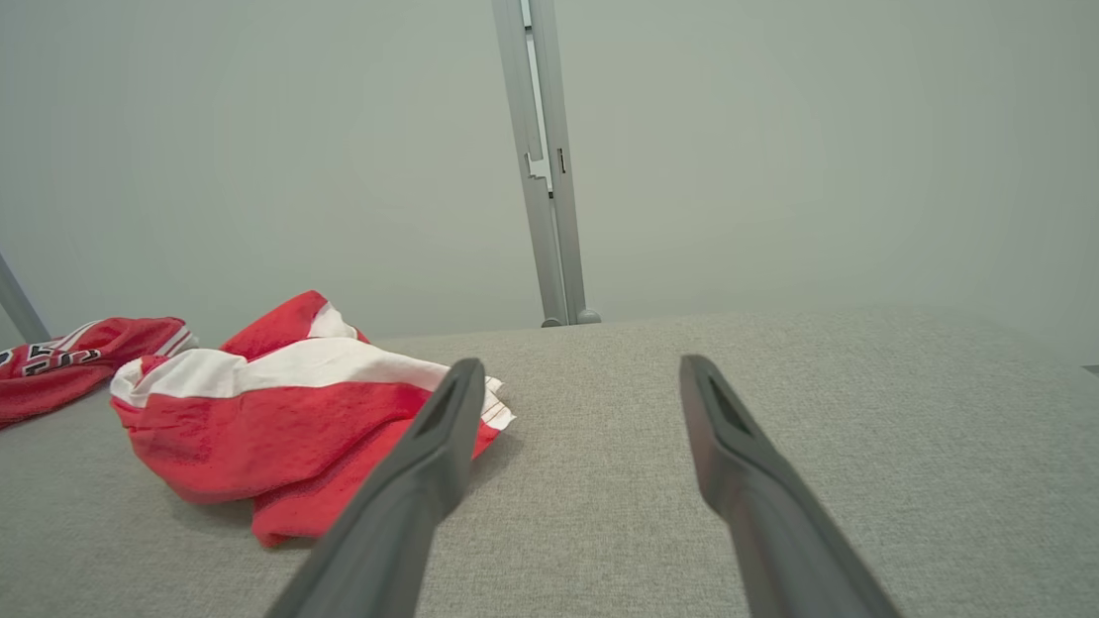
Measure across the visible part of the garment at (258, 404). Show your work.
True size: about 16.0 cm
Edges: (192, 501), (329, 304)
Apparent size = sqrt((329 - 192)^2 + (501 - 304)^2) = 240 px
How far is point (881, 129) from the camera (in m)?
0.668
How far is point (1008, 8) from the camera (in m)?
0.593
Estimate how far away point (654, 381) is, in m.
0.371
